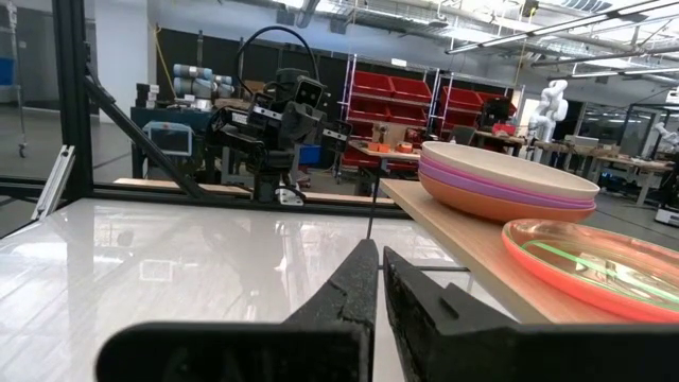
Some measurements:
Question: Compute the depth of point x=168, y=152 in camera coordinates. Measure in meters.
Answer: 2.342

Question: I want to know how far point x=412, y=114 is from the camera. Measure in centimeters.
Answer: 393.0

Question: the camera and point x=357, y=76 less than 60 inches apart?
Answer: nope

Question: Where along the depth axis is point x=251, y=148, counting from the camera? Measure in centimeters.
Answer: 70.4

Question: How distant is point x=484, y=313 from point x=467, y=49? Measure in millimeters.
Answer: 5250

